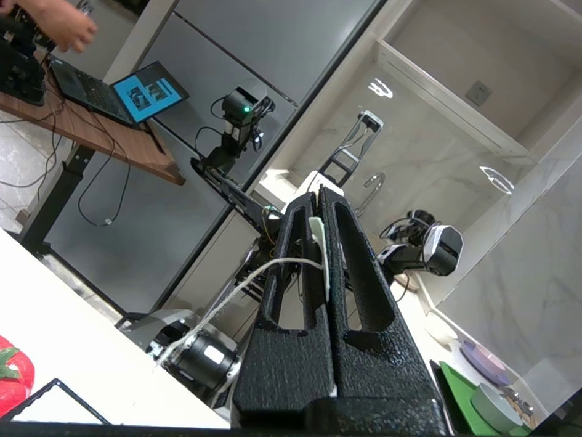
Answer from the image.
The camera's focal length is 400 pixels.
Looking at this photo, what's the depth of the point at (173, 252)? Approximately 159.8 cm
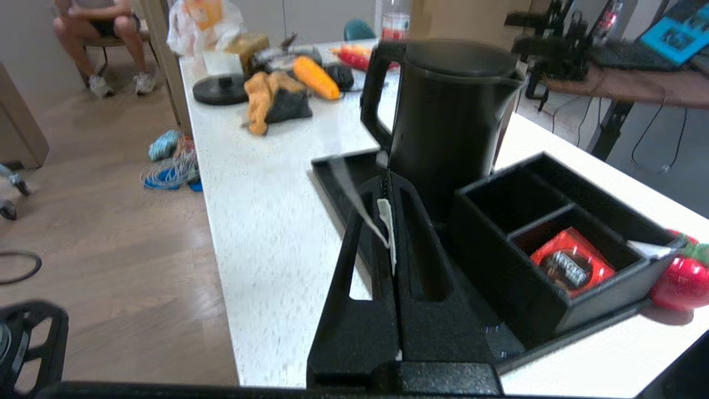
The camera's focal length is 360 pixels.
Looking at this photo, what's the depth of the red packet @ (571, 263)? Approximately 33.6 cm
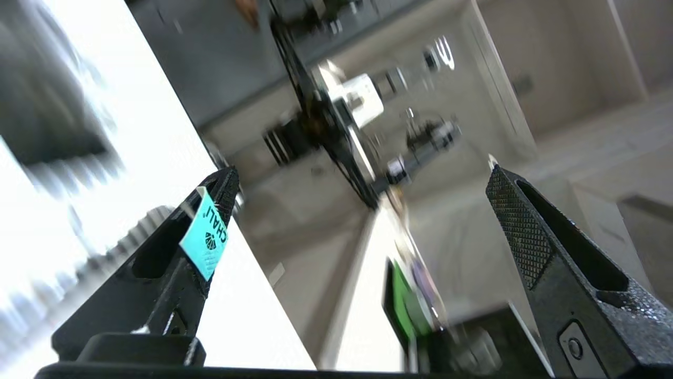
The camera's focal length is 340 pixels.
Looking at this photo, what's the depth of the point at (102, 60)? Approximately 31.6 cm
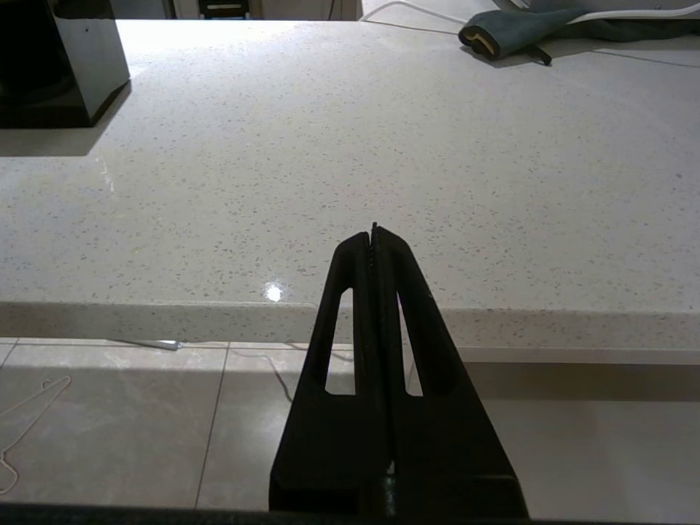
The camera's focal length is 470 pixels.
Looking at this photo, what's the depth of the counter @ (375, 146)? Approximately 41.3 cm
